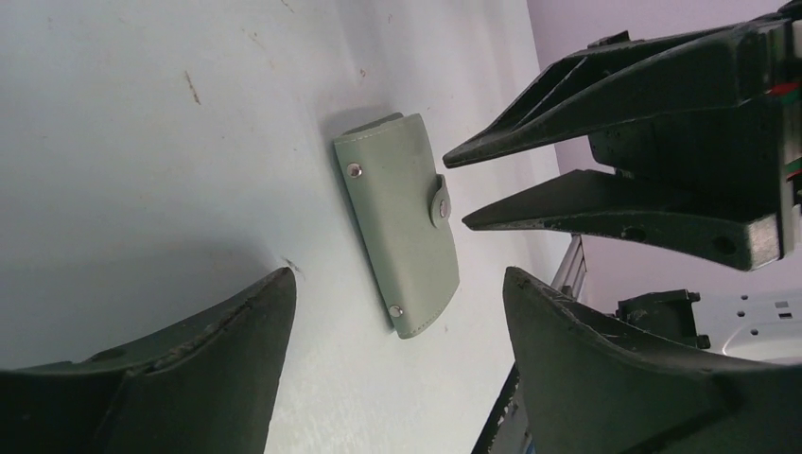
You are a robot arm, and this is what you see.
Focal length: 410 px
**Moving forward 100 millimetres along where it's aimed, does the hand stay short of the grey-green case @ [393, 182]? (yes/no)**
No.

